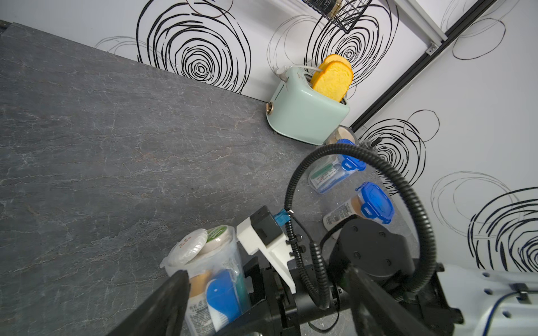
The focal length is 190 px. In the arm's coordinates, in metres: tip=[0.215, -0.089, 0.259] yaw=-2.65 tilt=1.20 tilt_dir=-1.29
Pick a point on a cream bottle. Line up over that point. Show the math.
Cream bottle: at (199, 308)
Where the gripper would land: (183, 311)
Offset right in the image ≈ -0.002 m
Offset up in the image ≈ -0.004 m
Image right, in the arm's axes = (cos(yaw), sin(yaw)) = (cos(-2.65), sin(-2.65)) = (-0.882, -0.472)
Image up, in the arm's axes = (-sin(yaw), cos(yaw)) = (0.472, -0.882)
Move = offset right × image right + offset up × image up = -0.002 × (-0.882, -0.472) + (-0.004) × (0.472, -0.882) = (0.000, 0.004) m
Target = tip + move = (0.215, -0.089) + (0.000, 0.004) = (0.215, -0.085) m
Length of the move = √(0.000² + 0.004²) = 0.004 m
Lined up before the move (within 0.02 m)? 0.004 < 0.02, so yes
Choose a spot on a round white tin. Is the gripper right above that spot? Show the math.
Round white tin: at (189, 247)
Where the gripper would land: (183, 311)
Offset right in the image ≈ -0.028 m (measured parallel to the ground, though from here the point appears right of the landing spot)
Offset up in the image ≈ 0.041 m
Image right, in the arm's axes = (cos(yaw), sin(yaw)) = (cos(-2.65), sin(-2.65)) = (-0.882, -0.472)
Image up, in the arm's axes = (-sin(yaw), cos(yaw)) = (0.472, -0.882)
Move = offset right × image right + offset up × image up = -0.028 × (-0.882, -0.472) + 0.041 × (0.472, -0.882) = (0.044, -0.023) m
Target = tip + move = (0.215, -0.089) + (0.044, -0.023) = (0.259, -0.112) m
Length of the move = √(0.044² + (-0.023)²) = 0.050 m
Lined up (within 0.02 m)? 0.050 ≥ 0.02, so no
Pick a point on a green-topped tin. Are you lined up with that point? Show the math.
Green-topped tin: at (218, 232)
Where the gripper would land: (183, 311)
Offset right in the image ≈ -0.001 m
Offset up in the image ≈ 0.060 m
Image right, in the arm's axes = (cos(yaw), sin(yaw)) = (cos(-2.65), sin(-2.65)) = (-0.882, -0.472)
Image up, in the arm's axes = (-sin(yaw), cos(yaw)) = (0.472, -0.882)
Move = offset right × image right + offset up × image up = -0.001 × (-0.882, -0.472) + 0.060 × (0.472, -0.882) = (0.029, -0.052) m
Target = tip + move = (0.215, -0.089) + (0.029, -0.052) = (0.244, -0.141) m
Length of the move = √(0.029² + (-0.052)²) = 0.060 m
Lined up (within 0.02 m)? 0.060 ≥ 0.02, so no
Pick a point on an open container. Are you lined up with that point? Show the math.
Open container: at (229, 256)
Where the gripper would land: (183, 311)
Offset right in the image ≈ 0.015 m
Offset up in the image ≈ 0.039 m
Image right, in the arm's axes = (cos(yaw), sin(yaw)) = (cos(-2.65), sin(-2.65)) = (-0.882, -0.472)
Image up, in the arm's axes = (-sin(yaw), cos(yaw)) = (0.472, -0.882)
Move = offset right × image right + offset up × image up = 0.015 × (-0.882, -0.472) + 0.039 × (0.472, -0.882) = (0.005, -0.041) m
Target = tip + move = (0.215, -0.089) + (0.005, -0.041) = (0.220, -0.130) m
Length of the move = √(0.005² + (-0.041)²) = 0.041 m
Lined up (within 0.02 m)? 0.041 ≥ 0.02, so no
